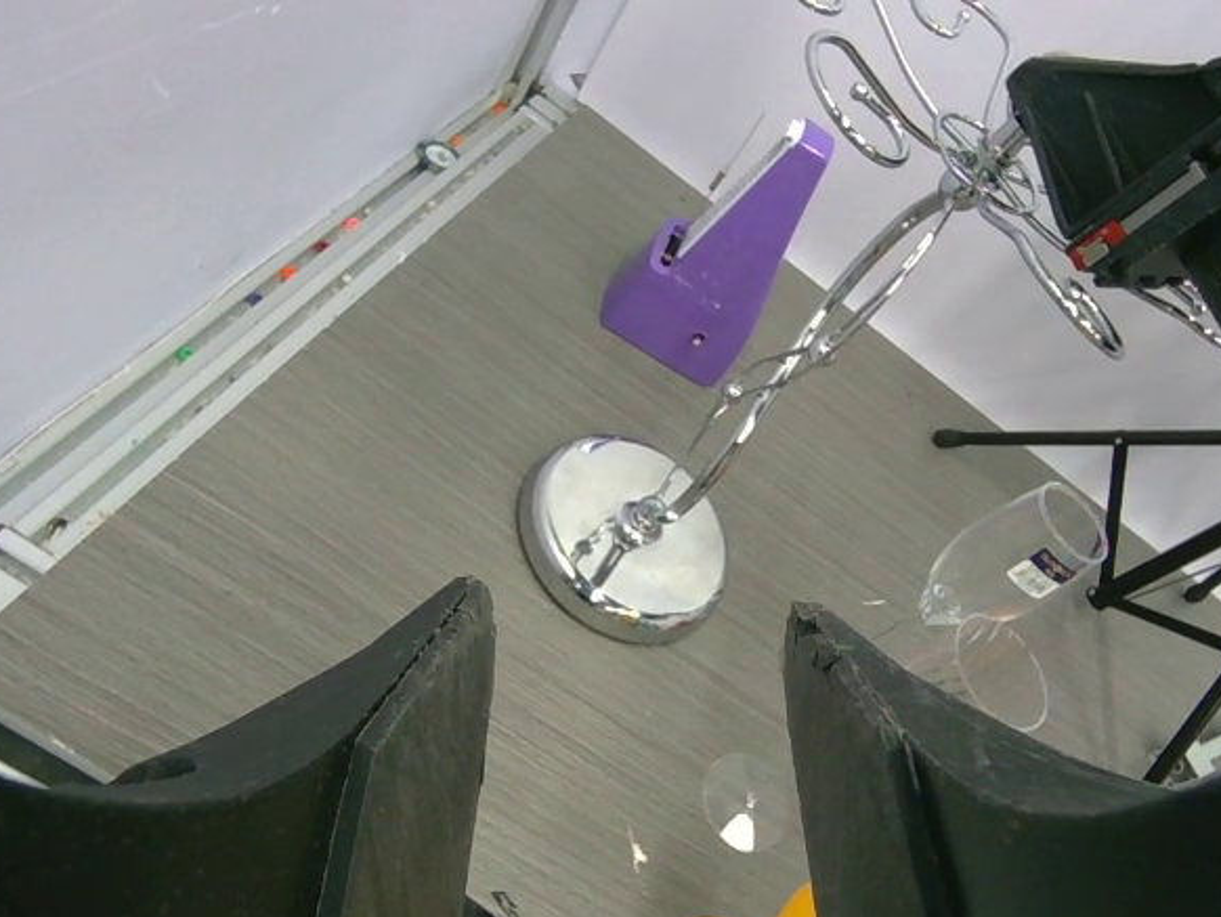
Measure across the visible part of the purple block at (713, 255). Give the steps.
Real span ~ 20.1 cm
Edge pixels: (651, 355), (799, 118)
Apparent span = sqrt((799 - 651)**2 + (355 - 118)**2) = 279 px
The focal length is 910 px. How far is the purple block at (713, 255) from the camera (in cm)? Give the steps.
Depth = focal length * real span / apparent span = 910 * 20.1 / 279 = 65.6 cm
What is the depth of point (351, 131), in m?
0.625
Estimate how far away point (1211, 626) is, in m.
0.944
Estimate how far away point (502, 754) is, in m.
0.480
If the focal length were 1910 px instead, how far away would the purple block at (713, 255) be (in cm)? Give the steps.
Depth = focal length * real span / apparent span = 1910 * 20.1 / 279 = 137.6 cm
